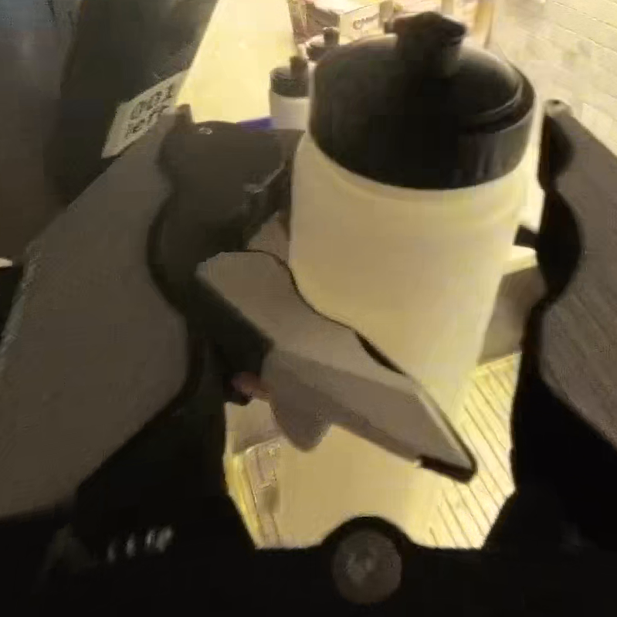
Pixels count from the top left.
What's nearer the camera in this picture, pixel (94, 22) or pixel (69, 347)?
pixel (69, 347)
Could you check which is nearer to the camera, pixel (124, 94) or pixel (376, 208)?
pixel (376, 208)
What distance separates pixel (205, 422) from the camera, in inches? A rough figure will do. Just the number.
3
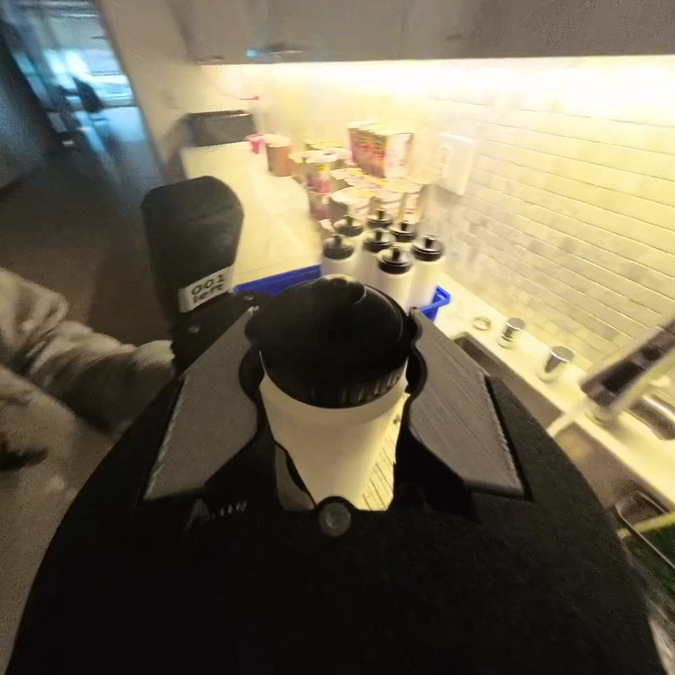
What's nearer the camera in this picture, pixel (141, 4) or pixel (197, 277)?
pixel (197, 277)
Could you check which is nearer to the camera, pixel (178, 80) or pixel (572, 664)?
pixel (572, 664)
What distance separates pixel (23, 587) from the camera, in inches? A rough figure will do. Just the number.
6
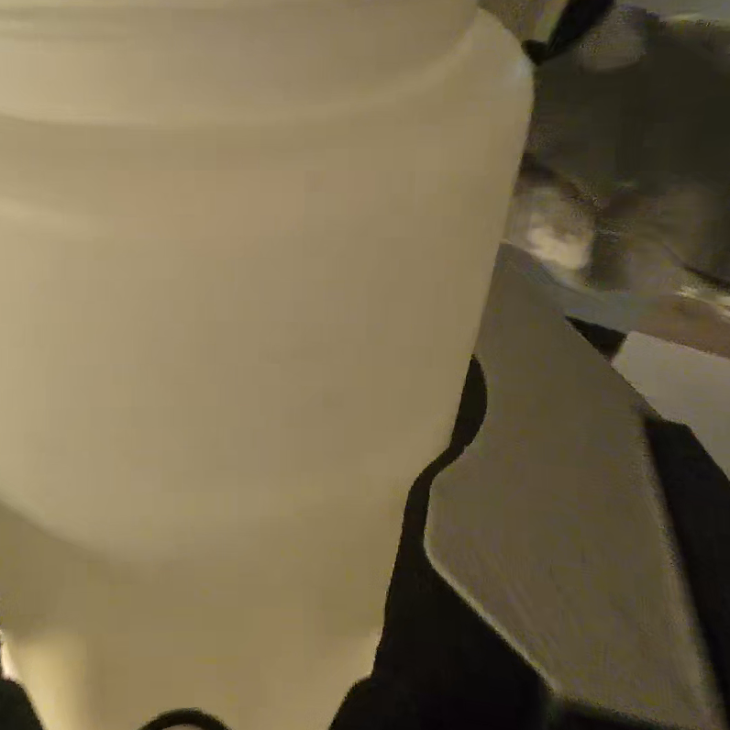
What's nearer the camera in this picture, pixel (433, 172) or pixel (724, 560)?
pixel (433, 172)
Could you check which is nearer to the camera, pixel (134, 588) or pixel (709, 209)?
pixel (134, 588)
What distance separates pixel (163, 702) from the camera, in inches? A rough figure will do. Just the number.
4
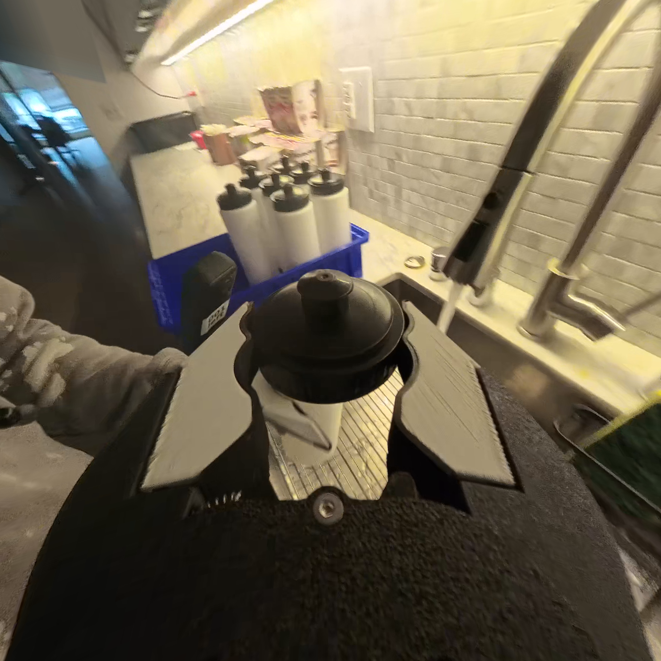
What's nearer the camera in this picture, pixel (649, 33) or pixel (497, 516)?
pixel (497, 516)
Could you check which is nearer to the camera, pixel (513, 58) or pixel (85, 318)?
pixel (513, 58)
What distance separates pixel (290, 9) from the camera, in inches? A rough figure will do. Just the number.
28
